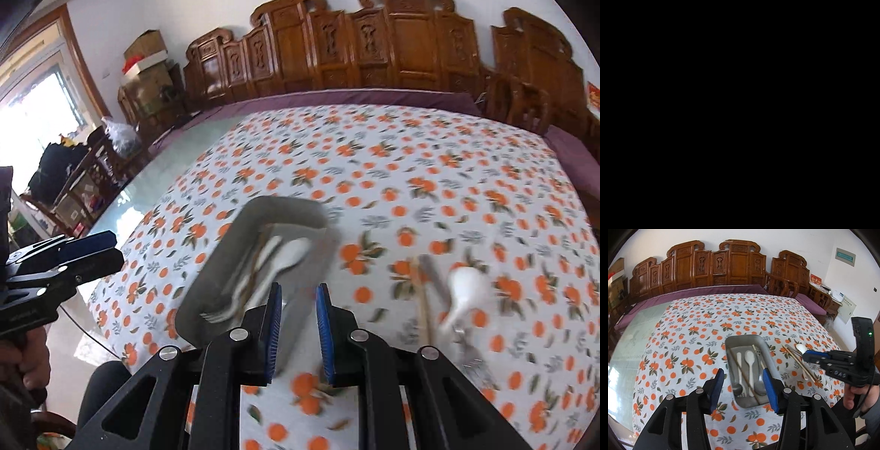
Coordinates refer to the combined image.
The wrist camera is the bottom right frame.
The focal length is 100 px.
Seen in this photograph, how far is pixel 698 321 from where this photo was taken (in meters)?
0.440

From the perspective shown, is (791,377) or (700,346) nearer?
(791,377)

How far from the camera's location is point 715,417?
207 millimetres

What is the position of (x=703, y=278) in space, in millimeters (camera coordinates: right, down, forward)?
(-502, -819, 1041)

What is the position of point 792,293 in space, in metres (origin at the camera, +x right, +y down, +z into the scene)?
(0.529, -0.553, 0.957)

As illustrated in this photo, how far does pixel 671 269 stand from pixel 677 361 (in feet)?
4.463

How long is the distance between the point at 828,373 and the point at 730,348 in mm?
292

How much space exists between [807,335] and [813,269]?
1.704 metres

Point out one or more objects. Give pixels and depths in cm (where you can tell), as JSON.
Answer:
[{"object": "tablecloth", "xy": [693, 339], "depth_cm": 36.5}, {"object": "metal spoon", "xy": [759, 387], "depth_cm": 26.8}, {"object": "side cabinet", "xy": [835, 306]}, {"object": "glass-topped table", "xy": [628, 338]}, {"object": "grey metal tray", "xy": [766, 348], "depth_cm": 31.6}]

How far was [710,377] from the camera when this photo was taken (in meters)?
0.278

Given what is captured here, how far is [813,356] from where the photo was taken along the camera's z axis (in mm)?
174

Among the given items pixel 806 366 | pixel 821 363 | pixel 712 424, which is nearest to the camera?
pixel 821 363

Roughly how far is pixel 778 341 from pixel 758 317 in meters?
0.170

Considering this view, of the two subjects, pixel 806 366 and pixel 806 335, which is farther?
pixel 806 335

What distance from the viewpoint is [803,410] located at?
6.1 cm

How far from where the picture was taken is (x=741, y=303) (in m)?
0.590

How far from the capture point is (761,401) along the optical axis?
0.805 ft

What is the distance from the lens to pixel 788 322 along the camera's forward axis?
0.512 m
